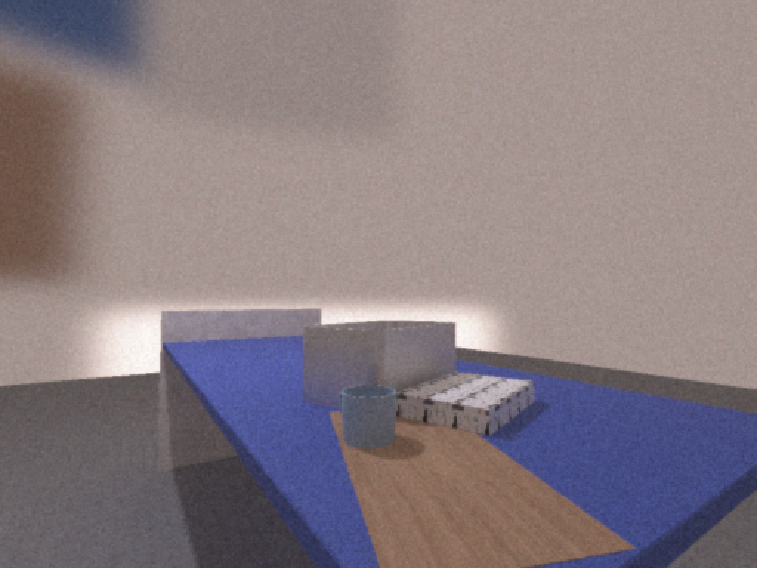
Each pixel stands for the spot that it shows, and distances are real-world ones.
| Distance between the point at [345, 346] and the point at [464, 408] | 9.5 inches |
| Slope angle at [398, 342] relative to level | 90 degrees |
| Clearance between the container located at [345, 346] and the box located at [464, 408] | 0.5 inches |
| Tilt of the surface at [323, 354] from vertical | 0 degrees |
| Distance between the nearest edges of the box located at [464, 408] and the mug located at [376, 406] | 3.0 inches |
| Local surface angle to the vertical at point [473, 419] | 0 degrees |
